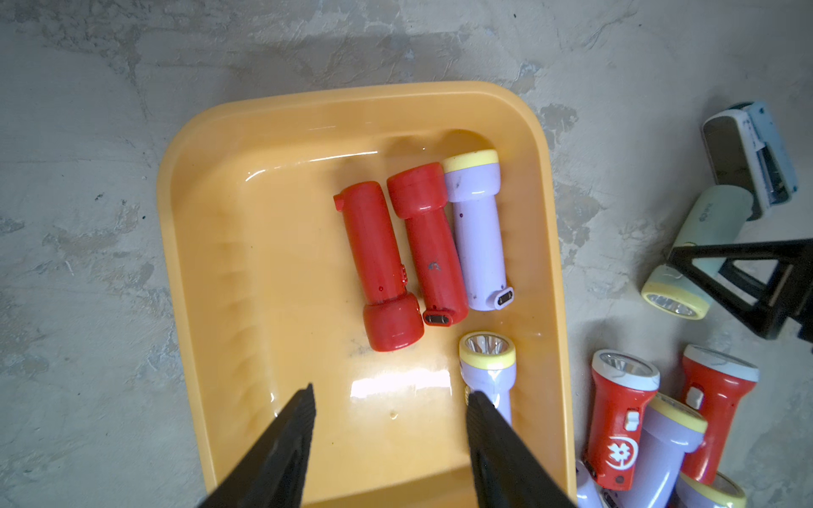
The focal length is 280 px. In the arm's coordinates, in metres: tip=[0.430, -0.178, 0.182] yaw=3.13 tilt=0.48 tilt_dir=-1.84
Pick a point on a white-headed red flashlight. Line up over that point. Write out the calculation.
White-headed red flashlight: at (625, 376)
Spot straight below the gripper: (373, 316)
Gap right in the picture ≈ 0.227 m
Gap up in the picture ≈ -0.060 m
Picture right, in the arm's axes = (cos(yaw), sin(yaw)) = (cos(3.13), sin(3.13)) = (-1.000, 0.012)
Picture up, in the arm's axes = (-sin(yaw), cos(yaw)) = (-0.012, -1.000)
Move = gap right * picture right + gap up * picture up = 0.227 * (-1.000, 0.012) + (-0.060) * (-0.012, -1.000) = (-0.226, 0.063) m
Target = tip + move = (0.430, -0.178) + (-0.226, 0.063) = (0.204, -0.115) m
Length of the move = sqrt((-0.226)^2 + 0.063^2) = 0.235 m
Lined up before moving (within 0.02 m)? 0.235 >= 0.02, so no
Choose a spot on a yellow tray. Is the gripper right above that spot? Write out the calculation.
Yellow tray: at (258, 163)
Spot straight below the gripper: (373, 316)
Gap right in the picture ≈ -0.091 m
Gap up in the picture ≈ 0.113 m
Picture right, in the arm's axes = (cos(yaw), sin(yaw)) = (cos(3.13), sin(3.13)) = (-1.000, 0.012)
Picture up, in the arm's axes = (-sin(yaw), cos(yaw)) = (-0.012, -1.000)
Move = gap right * picture right + gap up * picture up = -0.091 * (-1.000, 0.012) + 0.113 * (-0.012, -1.000) = (0.090, -0.114) m
Target = tip + move = (0.430, -0.178) + (0.090, -0.114) = (0.520, -0.292) m
Length of the move = sqrt(0.090^2 + (-0.114)^2) = 0.145 m
Lined up (within 0.02 m)? 0.145 >= 0.02, so no
